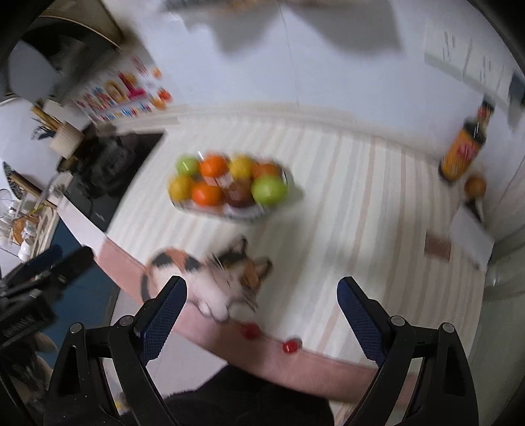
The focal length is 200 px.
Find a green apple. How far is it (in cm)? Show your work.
Location: (268, 190)
Edges: (251, 190), (287, 190)
Size in pixels = 287 - 251 = 36 px
Physical size: about 6.2 cm
Distance = focal length * physical size / size in pixels = 200 * 6.2 / 36 = 34.4 cm
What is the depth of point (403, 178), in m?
0.367
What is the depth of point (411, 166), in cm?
37.2
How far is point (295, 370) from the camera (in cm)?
27.5
